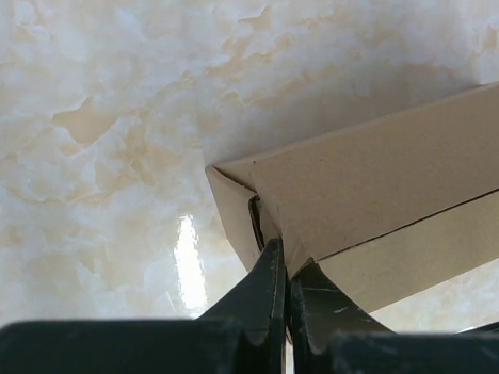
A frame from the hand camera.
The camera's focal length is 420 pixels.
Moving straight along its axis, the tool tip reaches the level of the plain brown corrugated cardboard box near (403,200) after 1.4 cm.
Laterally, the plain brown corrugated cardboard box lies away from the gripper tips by 4.1 cm right.
